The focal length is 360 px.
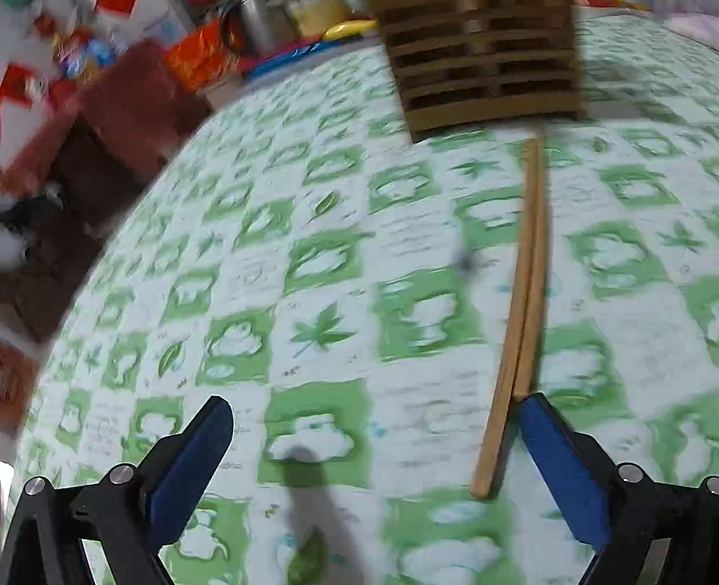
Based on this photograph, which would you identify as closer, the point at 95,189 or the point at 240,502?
the point at 240,502

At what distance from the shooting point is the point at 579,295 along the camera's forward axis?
0.422 ft

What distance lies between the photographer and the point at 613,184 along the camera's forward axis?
160mm

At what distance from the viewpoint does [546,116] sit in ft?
0.73

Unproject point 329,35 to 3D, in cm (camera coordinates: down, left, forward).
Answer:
(-55.5, 7.2, 62.8)

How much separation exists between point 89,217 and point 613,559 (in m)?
2.52

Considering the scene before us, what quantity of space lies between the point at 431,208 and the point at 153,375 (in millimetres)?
182

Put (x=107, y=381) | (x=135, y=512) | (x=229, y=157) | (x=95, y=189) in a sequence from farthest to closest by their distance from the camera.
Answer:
(x=95, y=189) > (x=229, y=157) > (x=107, y=381) > (x=135, y=512)

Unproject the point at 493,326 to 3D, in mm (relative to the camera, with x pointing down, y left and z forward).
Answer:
(13, -53, 134)

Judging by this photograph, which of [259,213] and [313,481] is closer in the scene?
[313,481]

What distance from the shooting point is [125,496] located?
0.06 metres

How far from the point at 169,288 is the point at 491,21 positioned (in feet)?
0.92

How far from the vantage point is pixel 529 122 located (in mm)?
222

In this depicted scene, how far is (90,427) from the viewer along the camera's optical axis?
16.3 cm

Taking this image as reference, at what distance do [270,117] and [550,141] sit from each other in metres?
0.32

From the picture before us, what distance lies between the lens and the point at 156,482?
6.5cm

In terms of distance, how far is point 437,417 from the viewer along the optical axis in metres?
0.12
